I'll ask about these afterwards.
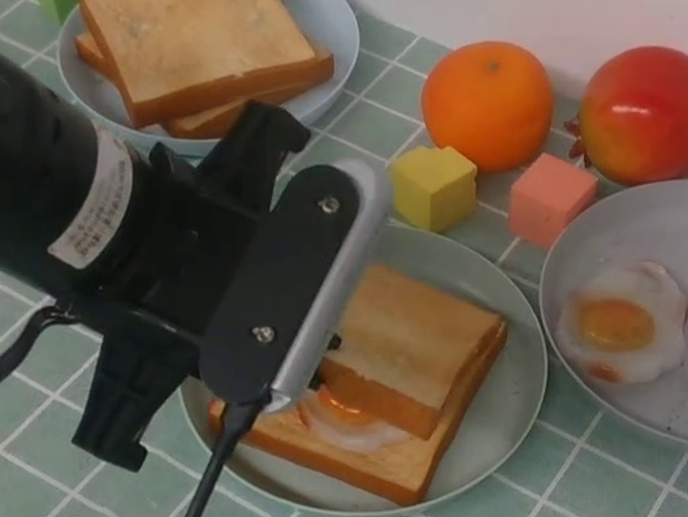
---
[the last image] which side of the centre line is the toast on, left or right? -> left
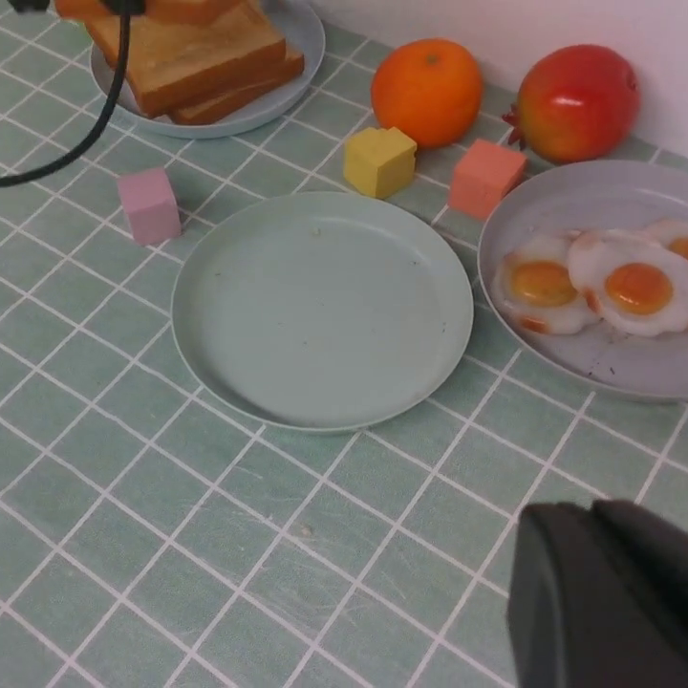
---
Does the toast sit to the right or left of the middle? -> left
